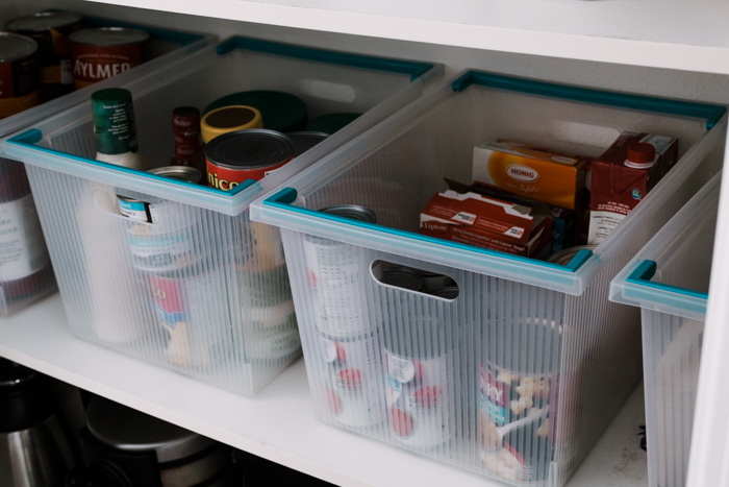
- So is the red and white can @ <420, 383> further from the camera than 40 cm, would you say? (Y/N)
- Y
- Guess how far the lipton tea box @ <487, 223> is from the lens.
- 98.6 cm
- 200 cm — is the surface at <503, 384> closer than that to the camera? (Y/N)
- Y
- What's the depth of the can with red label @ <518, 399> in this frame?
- 91.2 cm
